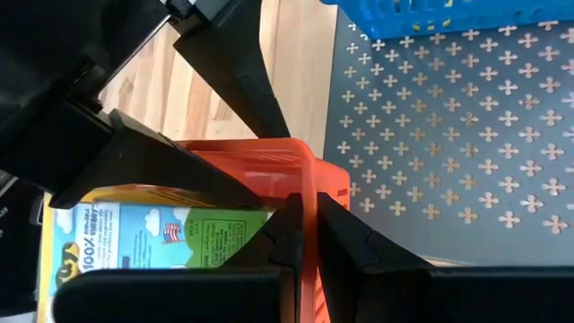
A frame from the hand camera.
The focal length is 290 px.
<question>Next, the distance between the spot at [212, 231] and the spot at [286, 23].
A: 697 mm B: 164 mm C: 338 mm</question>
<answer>C: 338 mm</answer>
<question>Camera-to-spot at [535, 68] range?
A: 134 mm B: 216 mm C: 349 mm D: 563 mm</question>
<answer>A: 134 mm</answer>
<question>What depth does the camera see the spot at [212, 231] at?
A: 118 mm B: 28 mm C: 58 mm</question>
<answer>A: 118 mm</answer>
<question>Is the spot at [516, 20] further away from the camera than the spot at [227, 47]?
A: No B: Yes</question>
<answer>B: Yes</answer>
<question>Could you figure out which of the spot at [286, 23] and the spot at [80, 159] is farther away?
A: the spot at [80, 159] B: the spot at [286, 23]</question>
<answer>B: the spot at [286, 23]</answer>
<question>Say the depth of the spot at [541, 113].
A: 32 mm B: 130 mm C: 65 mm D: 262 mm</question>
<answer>B: 130 mm</answer>
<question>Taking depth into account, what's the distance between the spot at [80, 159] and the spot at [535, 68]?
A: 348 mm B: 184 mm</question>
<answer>B: 184 mm</answer>
